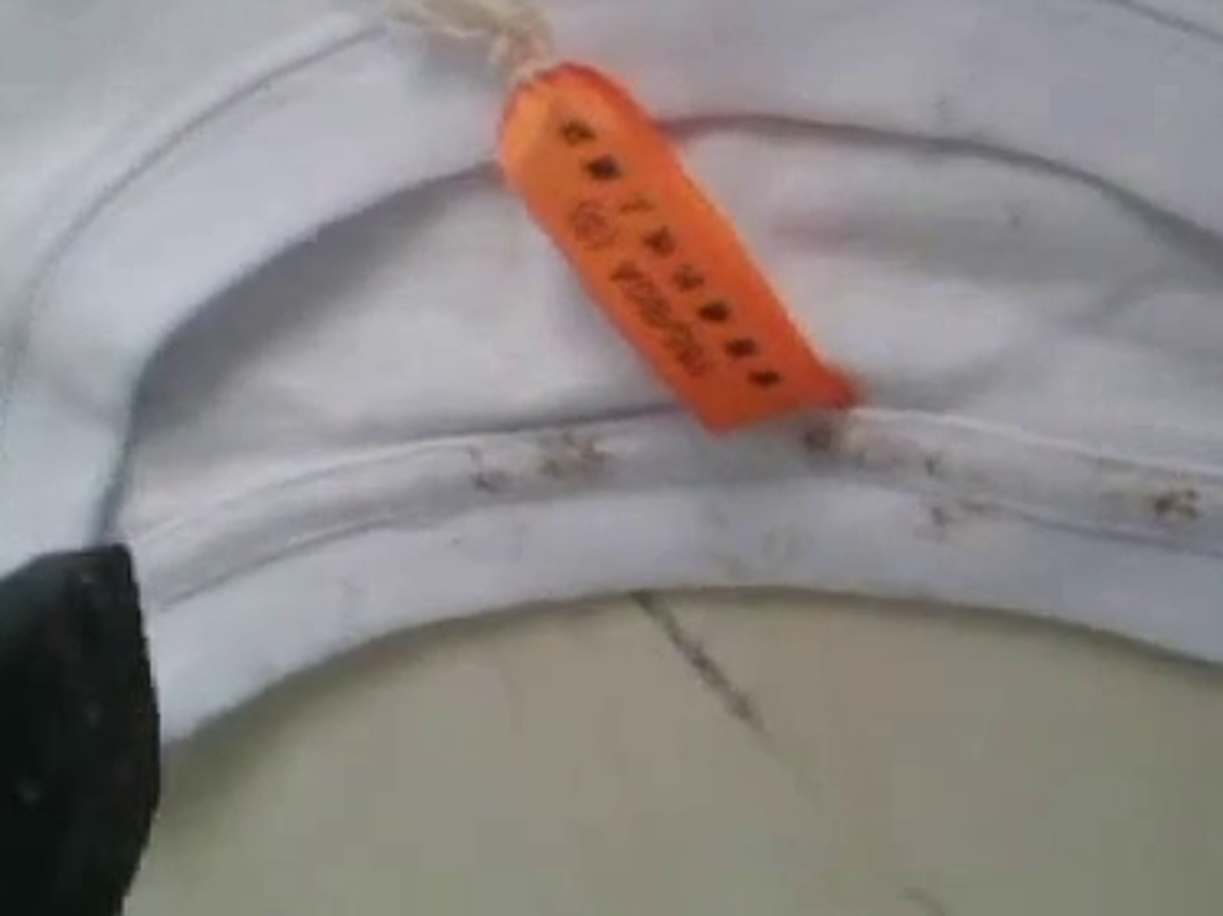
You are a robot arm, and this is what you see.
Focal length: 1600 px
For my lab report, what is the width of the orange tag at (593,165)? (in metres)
The width of the orange tag at (593,165) is 0.015 metres.
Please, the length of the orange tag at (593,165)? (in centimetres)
The object referred to as the orange tag at (593,165) is roughly 4.2 centimetres long.
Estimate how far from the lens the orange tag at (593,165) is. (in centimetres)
The distance from the camera to the orange tag at (593,165) is 15.7 centimetres.
